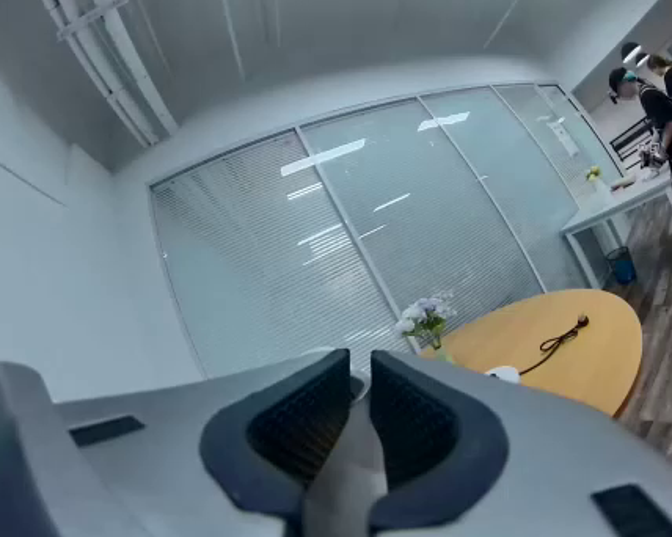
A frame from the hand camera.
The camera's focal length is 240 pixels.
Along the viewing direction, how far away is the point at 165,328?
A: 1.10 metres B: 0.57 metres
A
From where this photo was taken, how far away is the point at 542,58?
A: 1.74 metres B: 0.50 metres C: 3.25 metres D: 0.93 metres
A
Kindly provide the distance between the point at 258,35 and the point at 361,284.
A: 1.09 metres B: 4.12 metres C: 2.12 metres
C
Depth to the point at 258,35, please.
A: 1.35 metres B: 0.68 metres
A
